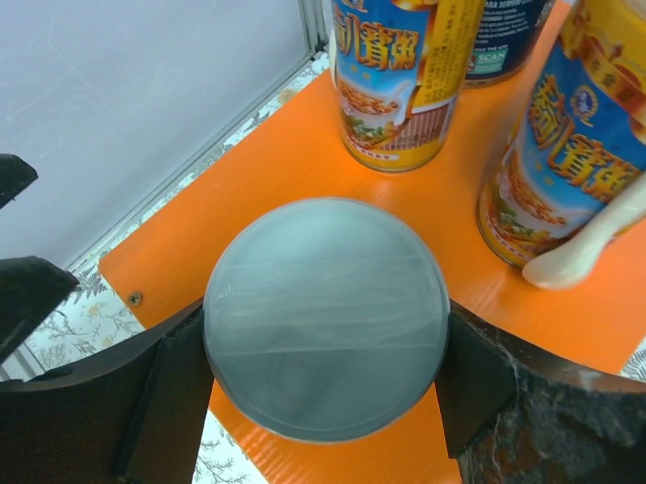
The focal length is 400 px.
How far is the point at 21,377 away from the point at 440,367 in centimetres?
67.6

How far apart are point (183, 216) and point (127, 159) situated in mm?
482

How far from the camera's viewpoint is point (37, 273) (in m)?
0.096

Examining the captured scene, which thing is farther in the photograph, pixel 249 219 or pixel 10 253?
pixel 10 253

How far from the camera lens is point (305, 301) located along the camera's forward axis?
114mm

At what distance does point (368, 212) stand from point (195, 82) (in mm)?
622

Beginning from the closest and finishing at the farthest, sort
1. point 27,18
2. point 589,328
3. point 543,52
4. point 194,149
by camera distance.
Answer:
point 589,328 < point 543,52 < point 27,18 < point 194,149

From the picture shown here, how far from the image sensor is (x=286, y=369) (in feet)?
0.351

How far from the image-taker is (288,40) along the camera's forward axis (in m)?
0.747

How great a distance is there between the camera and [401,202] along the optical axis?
0.740 ft

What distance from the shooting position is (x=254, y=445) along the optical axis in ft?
0.603

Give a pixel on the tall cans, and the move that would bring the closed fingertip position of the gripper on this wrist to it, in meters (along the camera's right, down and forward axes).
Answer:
(573, 151), offset (0.079, -0.049, -0.025)

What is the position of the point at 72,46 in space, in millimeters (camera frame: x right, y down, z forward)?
(-310, -244, 476)

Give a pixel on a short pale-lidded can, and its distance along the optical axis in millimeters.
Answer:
(325,318), 111 millimeters

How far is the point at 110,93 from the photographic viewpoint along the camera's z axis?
1.793 feet

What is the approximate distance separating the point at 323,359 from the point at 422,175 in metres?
0.154

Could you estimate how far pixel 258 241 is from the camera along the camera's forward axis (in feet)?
0.412

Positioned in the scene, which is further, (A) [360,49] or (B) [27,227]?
(B) [27,227]

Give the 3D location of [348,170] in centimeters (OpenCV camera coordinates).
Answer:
(1.3, -4.5, 23.7)
